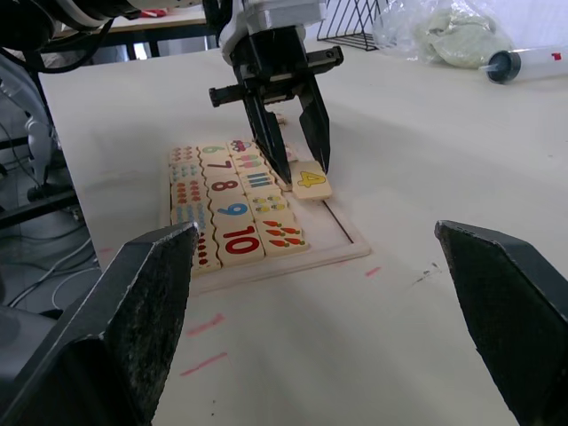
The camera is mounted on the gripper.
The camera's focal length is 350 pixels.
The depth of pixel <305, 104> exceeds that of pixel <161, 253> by 20.8cm.
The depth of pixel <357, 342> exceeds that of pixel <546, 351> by 11.4cm.
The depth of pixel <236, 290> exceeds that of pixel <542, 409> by 14.1cm.
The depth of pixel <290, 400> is 15.2cm.
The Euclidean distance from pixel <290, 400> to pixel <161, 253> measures 10.9cm.
